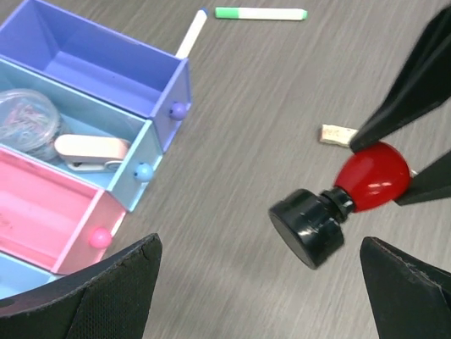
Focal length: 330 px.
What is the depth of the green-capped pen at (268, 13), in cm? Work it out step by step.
Actual size ~ 12.5 cm
Edge pixels: (214, 12), (307, 15)
Apparent size = sqrt((307 - 214)**2 + (15 - 12)**2) = 93 px
Depth = focal length * actual size / apparent size = 330 * 12.5 / 93 = 44.4 cm
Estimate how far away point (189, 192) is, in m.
0.364
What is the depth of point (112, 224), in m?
0.326
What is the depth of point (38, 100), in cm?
31.2
